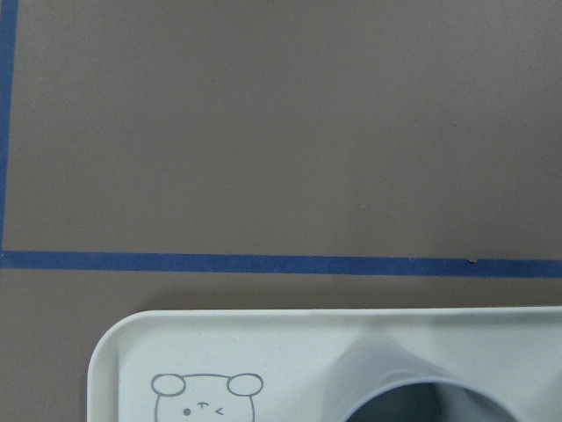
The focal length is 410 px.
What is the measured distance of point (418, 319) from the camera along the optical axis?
0.220m

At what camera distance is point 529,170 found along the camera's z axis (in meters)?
0.228

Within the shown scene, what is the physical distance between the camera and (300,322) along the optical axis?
0.221 meters

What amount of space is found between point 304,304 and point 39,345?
5.85 inches

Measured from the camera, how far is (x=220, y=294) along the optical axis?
0.226 m

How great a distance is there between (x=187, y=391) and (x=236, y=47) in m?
0.194

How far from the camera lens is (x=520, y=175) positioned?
227mm

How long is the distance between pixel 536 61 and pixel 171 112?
0.211 meters

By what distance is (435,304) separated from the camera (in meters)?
0.223

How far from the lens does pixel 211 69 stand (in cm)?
23.5

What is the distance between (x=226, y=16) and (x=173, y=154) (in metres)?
0.086

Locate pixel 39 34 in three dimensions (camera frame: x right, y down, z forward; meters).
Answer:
(-0.142, -0.105, 0.239)

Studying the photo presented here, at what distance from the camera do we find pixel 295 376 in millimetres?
219

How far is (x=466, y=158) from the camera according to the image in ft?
0.750

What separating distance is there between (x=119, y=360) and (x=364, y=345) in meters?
0.132

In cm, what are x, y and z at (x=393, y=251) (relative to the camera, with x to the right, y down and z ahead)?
(6.2, 2.1, 22.6)

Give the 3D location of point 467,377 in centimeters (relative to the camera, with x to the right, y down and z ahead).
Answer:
(9.9, 8.8, 21.8)

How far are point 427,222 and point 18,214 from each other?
0.230m
